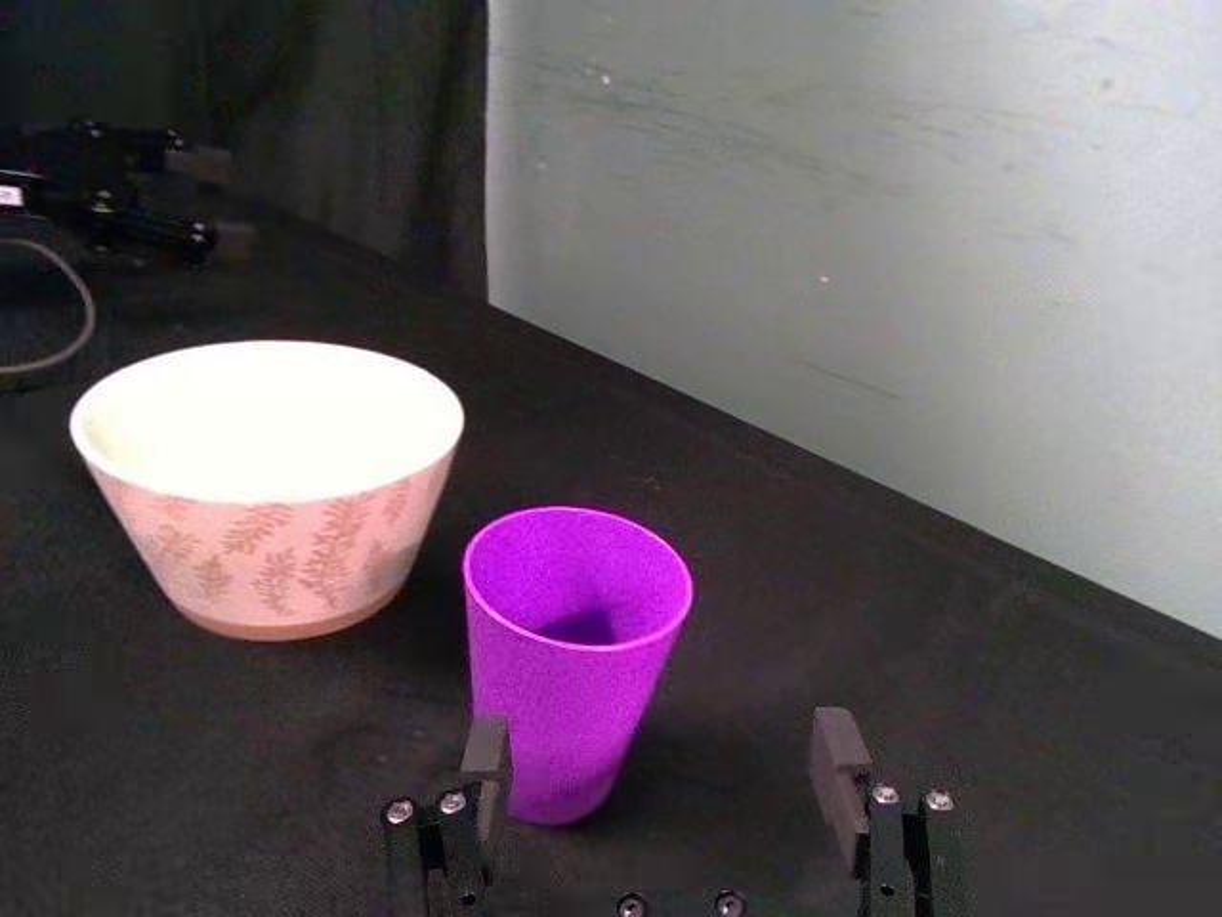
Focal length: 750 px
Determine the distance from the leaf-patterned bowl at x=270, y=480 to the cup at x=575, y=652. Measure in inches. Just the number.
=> 8.3
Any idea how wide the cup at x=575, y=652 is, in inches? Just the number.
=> 2.2
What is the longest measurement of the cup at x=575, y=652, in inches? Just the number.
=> 3.7
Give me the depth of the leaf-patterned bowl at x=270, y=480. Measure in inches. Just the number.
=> 13.3
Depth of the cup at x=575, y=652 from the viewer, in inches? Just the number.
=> 7.4
